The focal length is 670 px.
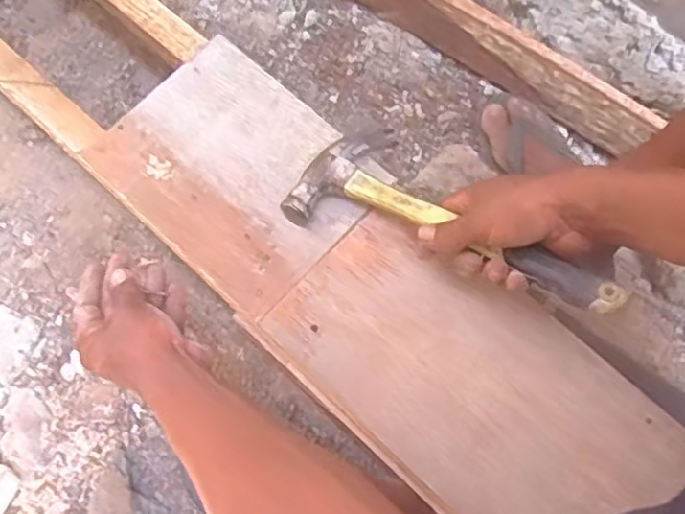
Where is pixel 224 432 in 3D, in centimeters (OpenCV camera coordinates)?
(-7.0, 10.4, 39.7)

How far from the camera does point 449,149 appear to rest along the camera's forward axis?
0.766 m

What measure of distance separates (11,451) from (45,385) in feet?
0.216

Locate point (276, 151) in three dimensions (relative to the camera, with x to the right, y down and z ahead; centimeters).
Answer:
(-6.0, -9.6, 60.9)

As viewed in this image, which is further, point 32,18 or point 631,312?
point 32,18

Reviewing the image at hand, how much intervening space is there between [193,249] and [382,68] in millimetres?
361

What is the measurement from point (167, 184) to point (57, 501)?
0.316 meters

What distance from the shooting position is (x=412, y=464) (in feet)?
1.741

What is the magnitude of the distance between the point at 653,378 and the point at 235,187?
1.527 feet

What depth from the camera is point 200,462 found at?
1.278 feet

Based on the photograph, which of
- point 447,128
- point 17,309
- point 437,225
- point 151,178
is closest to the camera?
point 437,225

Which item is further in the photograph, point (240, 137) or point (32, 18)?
point (32, 18)

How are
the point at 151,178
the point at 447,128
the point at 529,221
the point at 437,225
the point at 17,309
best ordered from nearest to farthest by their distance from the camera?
the point at 529,221
the point at 437,225
the point at 151,178
the point at 17,309
the point at 447,128

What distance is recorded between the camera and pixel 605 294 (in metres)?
0.462

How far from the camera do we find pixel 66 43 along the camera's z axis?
789mm

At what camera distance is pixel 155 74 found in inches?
30.92

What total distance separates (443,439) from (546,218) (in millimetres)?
198

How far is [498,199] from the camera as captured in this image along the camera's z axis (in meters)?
0.482

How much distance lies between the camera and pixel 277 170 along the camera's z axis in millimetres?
604

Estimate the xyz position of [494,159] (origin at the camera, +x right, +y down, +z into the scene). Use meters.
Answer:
(0.173, -0.111, 0.757)

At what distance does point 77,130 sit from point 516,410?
459mm

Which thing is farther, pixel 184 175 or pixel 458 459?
pixel 184 175

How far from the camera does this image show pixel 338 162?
58.0 cm
